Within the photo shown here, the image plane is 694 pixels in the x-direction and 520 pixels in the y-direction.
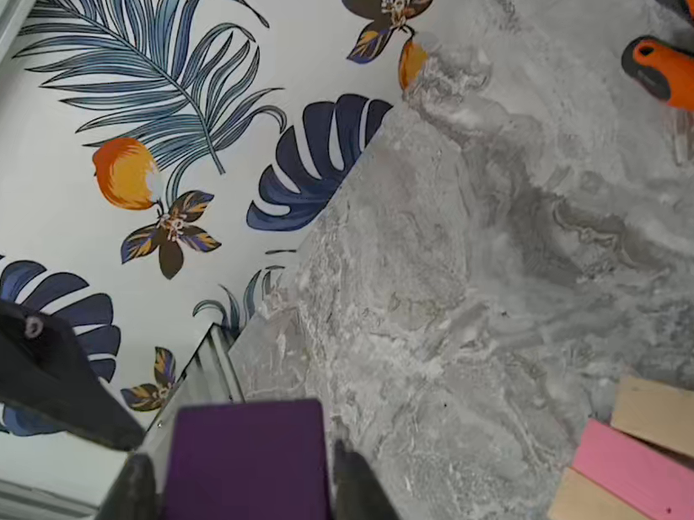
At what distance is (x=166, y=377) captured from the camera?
0.75 m

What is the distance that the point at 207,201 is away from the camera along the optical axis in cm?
66.1

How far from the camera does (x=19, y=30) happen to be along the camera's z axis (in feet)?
1.63

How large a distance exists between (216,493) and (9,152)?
0.58m

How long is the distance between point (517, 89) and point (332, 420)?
319 millimetres

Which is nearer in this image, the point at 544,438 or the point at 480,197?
the point at 544,438

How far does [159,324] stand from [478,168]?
43.2 centimetres

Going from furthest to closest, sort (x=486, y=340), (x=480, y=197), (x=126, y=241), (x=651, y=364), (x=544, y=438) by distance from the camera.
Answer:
(x=126, y=241)
(x=480, y=197)
(x=486, y=340)
(x=544, y=438)
(x=651, y=364)

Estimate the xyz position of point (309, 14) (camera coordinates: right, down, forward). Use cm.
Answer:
(-4.4, -26.1, 61.5)

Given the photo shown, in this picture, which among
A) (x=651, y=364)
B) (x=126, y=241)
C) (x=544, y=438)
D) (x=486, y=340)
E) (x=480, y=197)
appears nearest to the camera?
(x=651, y=364)

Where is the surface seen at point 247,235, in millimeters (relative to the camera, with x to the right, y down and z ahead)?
(-128, -31, 701)

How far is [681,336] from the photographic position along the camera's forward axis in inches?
14.45

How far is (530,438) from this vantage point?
40.7 centimetres

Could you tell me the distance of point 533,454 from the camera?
403 mm

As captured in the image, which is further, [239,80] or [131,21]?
[239,80]

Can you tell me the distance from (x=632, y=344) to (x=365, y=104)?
40.6cm

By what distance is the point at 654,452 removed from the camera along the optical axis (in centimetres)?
34.5

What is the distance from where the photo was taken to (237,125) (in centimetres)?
63.7

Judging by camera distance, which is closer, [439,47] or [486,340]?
[486,340]

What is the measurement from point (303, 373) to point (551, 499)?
0.26 metres

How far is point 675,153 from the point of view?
40.4cm

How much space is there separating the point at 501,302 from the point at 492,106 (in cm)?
17.8

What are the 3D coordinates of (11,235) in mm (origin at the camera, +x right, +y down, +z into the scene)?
(-376, -24, 583)
